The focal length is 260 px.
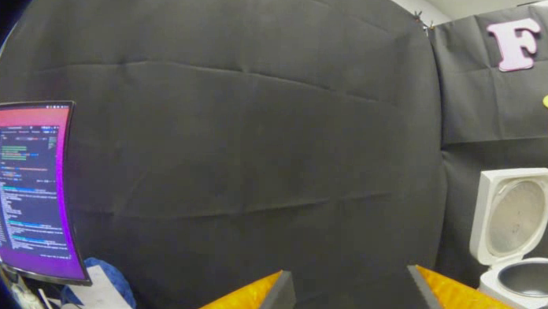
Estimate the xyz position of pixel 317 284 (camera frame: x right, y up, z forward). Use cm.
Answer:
(12.5, -51.7, 76.3)

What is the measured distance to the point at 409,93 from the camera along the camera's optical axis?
1013 mm

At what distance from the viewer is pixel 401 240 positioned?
0.91 meters

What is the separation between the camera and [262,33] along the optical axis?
719 millimetres

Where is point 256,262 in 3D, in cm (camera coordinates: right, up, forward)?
(-6.9, -35.8, 68.4)

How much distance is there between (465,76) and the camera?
37.04 inches

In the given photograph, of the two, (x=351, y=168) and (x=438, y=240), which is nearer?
(x=351, y=168)

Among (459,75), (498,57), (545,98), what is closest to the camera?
(545,98)

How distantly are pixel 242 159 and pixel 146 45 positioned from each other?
1.503 ft

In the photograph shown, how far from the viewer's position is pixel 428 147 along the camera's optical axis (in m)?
1.01

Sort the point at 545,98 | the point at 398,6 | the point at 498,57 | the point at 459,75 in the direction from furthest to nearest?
the point at 398,6 > the point at 459,75 > the point at 498,57 > the point at 545,98

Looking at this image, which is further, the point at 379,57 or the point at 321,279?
the point at 379,57

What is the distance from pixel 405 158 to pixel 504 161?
0.46 meters

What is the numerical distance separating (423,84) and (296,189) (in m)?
0.90

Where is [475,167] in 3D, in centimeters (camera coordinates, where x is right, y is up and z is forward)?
(87.4, -6.1, 84.5)

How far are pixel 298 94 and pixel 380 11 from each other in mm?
785

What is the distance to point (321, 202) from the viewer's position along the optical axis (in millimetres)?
792

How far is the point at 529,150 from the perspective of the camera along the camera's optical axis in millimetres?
623

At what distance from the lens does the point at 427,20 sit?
48.64 inches

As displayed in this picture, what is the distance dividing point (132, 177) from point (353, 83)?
815 mm

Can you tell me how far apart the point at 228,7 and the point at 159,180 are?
59.8cm

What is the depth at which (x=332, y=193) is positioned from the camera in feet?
2.67

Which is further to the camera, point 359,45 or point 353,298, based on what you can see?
point 359,45
